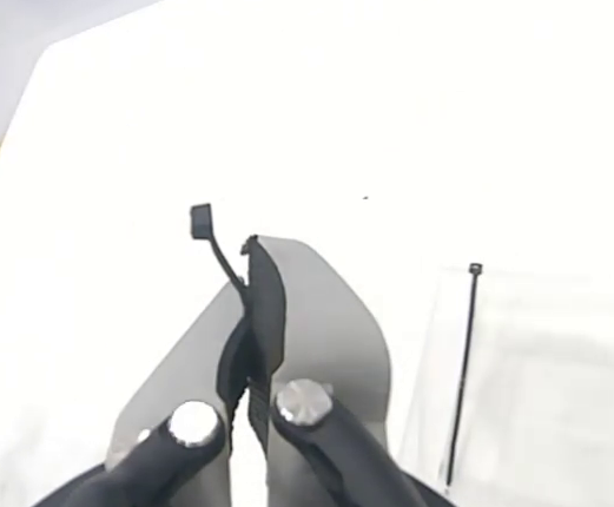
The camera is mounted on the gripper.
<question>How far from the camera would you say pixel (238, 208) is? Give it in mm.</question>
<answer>About 373 millimeters</answer>
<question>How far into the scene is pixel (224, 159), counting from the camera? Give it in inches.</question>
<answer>About 15.7 inches</answer>
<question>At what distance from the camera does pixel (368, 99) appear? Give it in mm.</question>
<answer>About 344 millimeters</answer>
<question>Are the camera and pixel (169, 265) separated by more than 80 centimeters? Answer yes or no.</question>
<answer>No</answer>
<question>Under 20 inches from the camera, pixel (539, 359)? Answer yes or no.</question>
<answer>Yes</answer>
